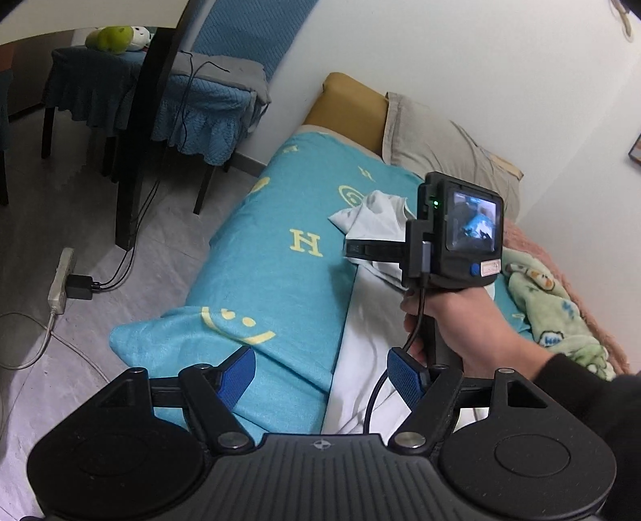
Query: What is the true 3D distance from pixel (470, 111) to the green blanket seen at (550, 305)? Tell me briefly.
Result: Somewhere around 821 millimeters.
